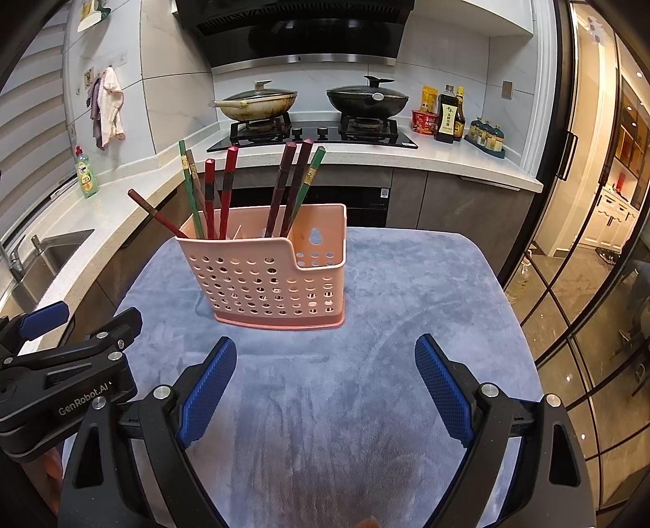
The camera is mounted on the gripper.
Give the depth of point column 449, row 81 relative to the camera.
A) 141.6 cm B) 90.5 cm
B)
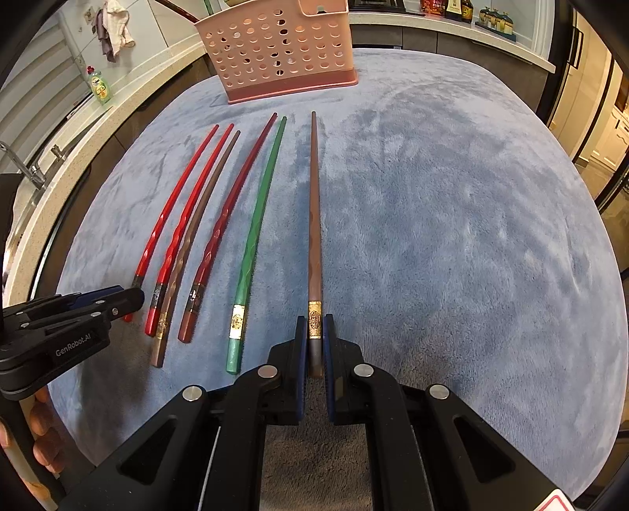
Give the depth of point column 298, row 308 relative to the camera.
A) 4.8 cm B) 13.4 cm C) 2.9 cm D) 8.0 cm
B)
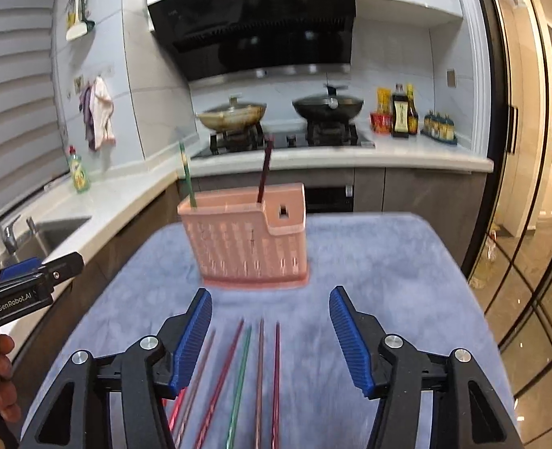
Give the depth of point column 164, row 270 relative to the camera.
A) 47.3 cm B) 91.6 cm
A)
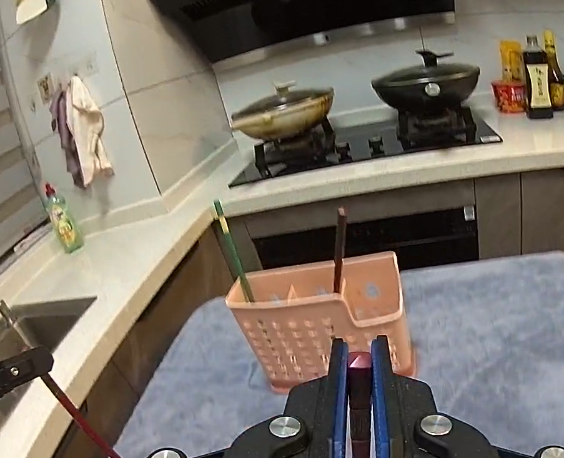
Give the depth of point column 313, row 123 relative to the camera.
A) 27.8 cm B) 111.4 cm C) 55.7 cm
B)
